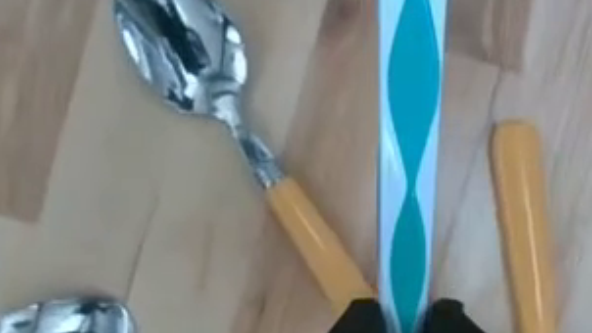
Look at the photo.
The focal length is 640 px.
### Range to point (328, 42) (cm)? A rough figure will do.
Approximately 26 cm

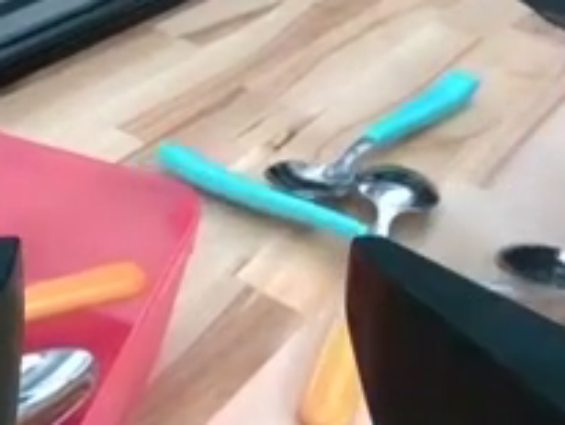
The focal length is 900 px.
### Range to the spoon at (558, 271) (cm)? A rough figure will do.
Approximately 42 cm

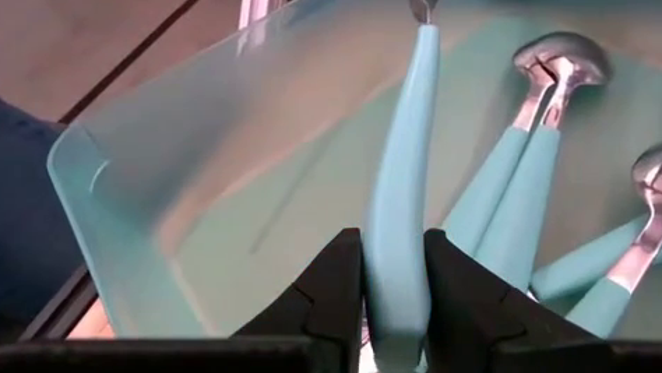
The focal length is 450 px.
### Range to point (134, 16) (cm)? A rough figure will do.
Approximately 216 cm

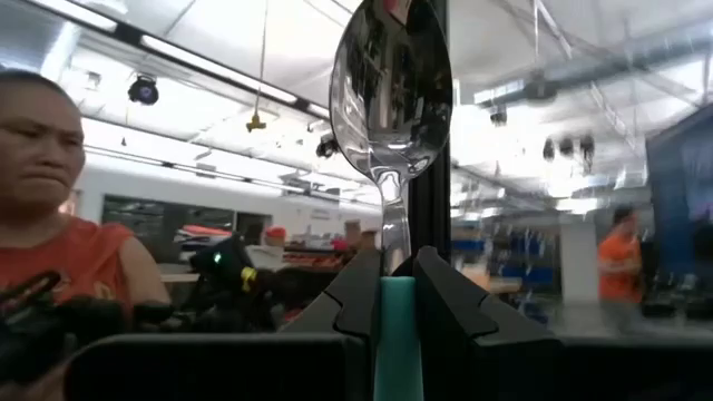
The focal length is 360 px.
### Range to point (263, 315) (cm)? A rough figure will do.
Approximately 51 cm

